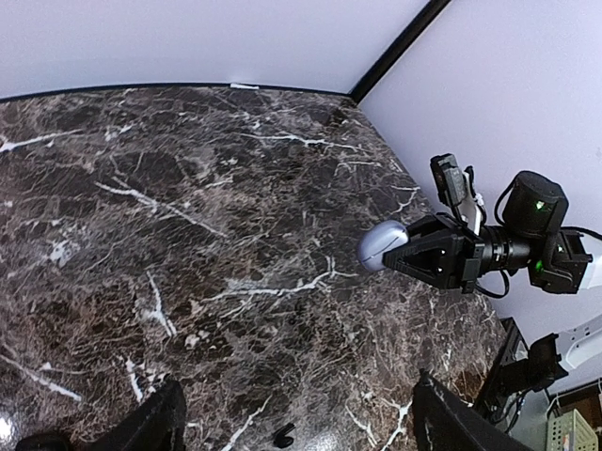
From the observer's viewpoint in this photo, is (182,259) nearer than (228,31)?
Yes

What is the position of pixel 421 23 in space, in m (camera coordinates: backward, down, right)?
(-0.644, -0.502, 0.317)

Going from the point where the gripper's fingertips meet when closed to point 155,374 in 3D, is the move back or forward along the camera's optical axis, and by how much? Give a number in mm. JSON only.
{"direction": "forward", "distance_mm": 164}

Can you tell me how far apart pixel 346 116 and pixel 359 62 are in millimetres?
166

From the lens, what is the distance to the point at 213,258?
0.353 m

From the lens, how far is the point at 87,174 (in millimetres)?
316

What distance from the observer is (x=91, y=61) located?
0.361 m

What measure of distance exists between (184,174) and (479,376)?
23.48 inches

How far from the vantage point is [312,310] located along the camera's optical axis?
38.4cm

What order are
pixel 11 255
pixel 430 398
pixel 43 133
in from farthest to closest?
1. pixel 43 133
2. pixel 11 255
3. pixel 430 398

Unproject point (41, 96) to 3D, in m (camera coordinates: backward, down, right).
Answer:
(-0.326, -0.180, -0.347)

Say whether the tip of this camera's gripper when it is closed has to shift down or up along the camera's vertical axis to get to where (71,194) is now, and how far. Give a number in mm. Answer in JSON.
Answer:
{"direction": "up", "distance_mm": 90}

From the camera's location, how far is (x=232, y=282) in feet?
1.148

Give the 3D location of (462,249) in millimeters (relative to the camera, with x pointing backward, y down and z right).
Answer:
(-309, 24, 179)

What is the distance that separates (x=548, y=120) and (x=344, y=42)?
48.4cm

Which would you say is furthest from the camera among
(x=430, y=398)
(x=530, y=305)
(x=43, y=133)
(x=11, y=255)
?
(x=530, y=305)

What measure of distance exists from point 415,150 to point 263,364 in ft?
2.183

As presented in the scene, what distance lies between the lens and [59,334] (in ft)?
0.739

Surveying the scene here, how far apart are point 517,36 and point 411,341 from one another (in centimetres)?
67.9

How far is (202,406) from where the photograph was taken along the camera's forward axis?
262 millimetres

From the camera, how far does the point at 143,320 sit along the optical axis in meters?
0.276

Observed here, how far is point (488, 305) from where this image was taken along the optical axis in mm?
622

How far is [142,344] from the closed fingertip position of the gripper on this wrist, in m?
0.230

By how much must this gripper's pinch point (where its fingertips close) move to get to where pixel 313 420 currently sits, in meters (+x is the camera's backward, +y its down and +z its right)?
(-0.215, 0.156, 0.020)

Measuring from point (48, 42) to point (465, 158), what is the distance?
83.5 centimetres

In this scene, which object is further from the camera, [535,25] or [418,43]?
[418,43]

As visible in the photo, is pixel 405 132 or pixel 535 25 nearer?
pixel 535 25
